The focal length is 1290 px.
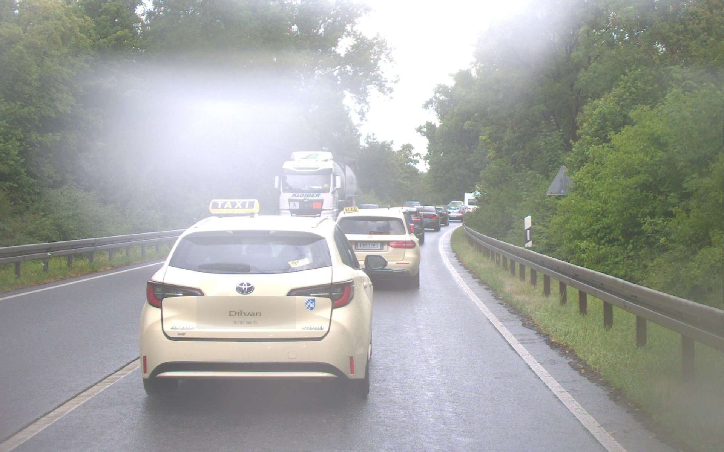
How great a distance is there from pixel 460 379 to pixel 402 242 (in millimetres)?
11513

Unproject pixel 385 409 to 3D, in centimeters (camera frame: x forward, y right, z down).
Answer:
(950, 19, 137)

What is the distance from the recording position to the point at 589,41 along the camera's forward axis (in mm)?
50152

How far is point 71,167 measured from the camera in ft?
133

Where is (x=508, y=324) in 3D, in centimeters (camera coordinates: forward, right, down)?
(1681, 194, 134)

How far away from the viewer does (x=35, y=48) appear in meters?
35.8

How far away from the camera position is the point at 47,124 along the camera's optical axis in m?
39.9

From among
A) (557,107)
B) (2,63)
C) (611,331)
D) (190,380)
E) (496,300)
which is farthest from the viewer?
(557,107)

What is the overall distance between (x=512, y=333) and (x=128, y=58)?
36.5 metres

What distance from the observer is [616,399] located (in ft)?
33.9

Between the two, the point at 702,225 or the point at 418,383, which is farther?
the point at 702,225

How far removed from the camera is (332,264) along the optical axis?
30.6 feet

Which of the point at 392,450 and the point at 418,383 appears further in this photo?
the point at 418,383

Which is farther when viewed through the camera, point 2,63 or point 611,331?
point 2,63

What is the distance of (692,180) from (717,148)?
65.1 inches

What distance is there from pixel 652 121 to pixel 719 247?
609 centimetres

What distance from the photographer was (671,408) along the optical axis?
30.1ft

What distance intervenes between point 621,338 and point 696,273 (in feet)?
19.5

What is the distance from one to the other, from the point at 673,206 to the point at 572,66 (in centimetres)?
3105

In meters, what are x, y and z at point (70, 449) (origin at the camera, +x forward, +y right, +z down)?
(8.13, -1.82, 1.43)

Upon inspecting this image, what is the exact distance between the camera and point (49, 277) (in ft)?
84.8

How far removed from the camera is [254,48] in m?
61.5

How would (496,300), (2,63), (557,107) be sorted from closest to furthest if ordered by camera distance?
(496,300)
(2,63)
(557,107)
